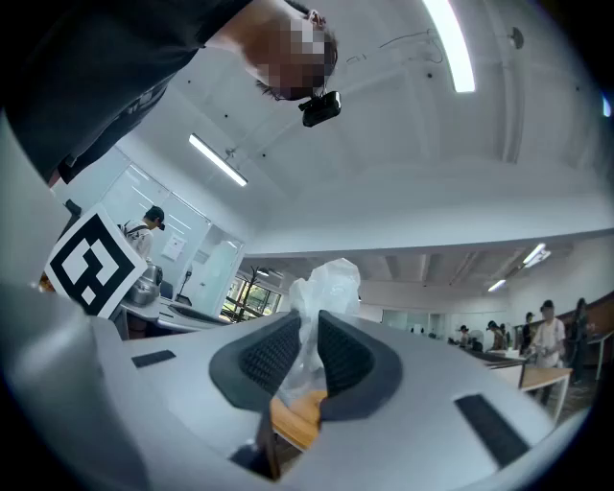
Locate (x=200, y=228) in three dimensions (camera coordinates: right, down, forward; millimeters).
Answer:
(-2361, -320, 2751)

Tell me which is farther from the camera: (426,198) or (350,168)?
(350,168)

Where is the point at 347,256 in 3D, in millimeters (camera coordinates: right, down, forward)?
(526, 178, 1910)

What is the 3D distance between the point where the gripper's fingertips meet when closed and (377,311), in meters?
6.944

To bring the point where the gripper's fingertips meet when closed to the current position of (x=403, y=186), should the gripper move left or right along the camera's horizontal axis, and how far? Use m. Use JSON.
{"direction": "right", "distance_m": 1.468}

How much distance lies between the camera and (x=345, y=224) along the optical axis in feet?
7.182

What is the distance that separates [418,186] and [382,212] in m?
0.712

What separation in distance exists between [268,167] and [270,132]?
0.777m

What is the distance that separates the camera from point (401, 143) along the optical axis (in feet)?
5.968

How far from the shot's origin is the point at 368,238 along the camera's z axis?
1.831 metres

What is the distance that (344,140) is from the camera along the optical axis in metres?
2.132

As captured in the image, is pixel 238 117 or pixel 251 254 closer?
pixel 238 117

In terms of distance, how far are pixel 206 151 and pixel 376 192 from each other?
278.1 cm

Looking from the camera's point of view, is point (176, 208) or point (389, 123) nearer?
point (389, 123)

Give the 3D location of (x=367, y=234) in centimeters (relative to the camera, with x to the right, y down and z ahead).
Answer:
(79.5, -11.9, 186.6)

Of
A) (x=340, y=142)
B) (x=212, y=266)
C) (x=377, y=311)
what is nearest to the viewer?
(x=340, y=142)

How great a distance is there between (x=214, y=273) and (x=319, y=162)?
357.6 cm

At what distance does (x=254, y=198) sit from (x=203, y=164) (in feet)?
5.072

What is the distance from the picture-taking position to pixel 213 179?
3.101 m

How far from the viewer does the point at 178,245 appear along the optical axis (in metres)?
2.343

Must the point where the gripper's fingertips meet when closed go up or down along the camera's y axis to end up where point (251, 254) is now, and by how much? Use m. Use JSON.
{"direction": "down", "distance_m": 0.218}

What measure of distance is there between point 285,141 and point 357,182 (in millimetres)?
1578

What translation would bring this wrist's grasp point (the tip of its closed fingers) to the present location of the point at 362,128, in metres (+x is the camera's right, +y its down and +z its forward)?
(0.858, -1.877, 1.777)

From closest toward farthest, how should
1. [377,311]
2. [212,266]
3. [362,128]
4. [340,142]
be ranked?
[362,128] → [340,142] → [212,266] → [377,311]

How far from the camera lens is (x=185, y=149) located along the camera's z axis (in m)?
2.334

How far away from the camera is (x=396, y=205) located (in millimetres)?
1835

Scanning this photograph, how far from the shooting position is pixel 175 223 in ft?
7.727
